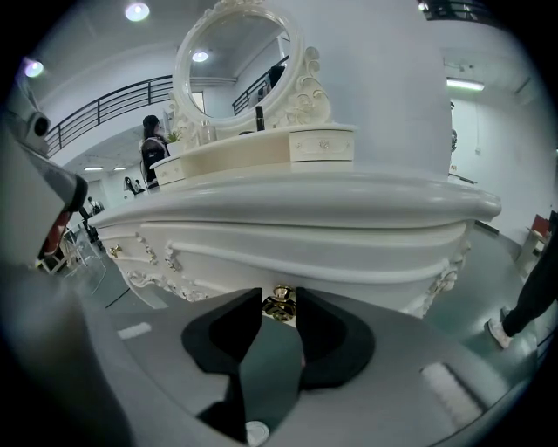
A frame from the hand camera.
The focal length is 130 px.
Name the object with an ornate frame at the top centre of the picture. An oval mirror
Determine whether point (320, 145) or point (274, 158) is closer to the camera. point (320, 145)
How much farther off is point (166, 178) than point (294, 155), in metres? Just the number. 0.077
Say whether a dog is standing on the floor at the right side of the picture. No, there's no dog there.
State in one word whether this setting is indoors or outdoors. Indoors
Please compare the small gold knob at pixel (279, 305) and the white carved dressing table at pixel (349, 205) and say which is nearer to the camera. white carved dressing table
